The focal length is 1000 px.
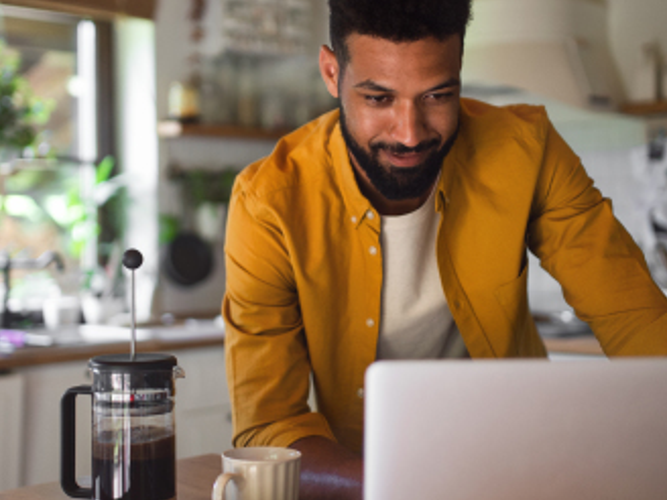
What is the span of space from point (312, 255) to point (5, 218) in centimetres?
263

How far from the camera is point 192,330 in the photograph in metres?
3.79

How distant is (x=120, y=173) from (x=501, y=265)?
292cm

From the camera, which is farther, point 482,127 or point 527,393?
point 482,127

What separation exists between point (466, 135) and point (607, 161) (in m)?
2.60

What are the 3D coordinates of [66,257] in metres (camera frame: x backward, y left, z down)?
(-4.00, 1.08, 0.03)

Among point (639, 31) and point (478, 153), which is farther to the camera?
point (639, 31)

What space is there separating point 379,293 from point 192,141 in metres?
2.86

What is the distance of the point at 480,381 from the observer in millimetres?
795

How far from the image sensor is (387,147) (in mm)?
1399

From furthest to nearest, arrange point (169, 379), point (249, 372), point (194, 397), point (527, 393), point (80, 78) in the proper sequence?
1. point (80, 78)
2. point (194, 397)
3. point (249, 372)
4. point (169, 379)
5. point (527, 393)

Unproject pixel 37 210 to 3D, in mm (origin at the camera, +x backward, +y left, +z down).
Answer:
(-3926, 1168, -157)

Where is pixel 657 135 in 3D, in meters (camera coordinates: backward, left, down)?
(-3.89, -1.27, -0.45)

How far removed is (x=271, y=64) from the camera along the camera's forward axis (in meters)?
4.63

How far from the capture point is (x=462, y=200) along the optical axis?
156cm

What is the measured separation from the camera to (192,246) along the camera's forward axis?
426 centimetres

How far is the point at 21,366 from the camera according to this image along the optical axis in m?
3.01

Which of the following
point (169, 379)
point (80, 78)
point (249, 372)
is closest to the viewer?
point (169, 379)

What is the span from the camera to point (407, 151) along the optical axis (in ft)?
4.56

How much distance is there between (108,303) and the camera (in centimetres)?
378

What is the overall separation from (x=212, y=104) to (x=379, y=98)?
3.08 meters

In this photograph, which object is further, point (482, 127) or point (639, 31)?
point (639, 31)

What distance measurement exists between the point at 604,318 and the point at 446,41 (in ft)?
1.48
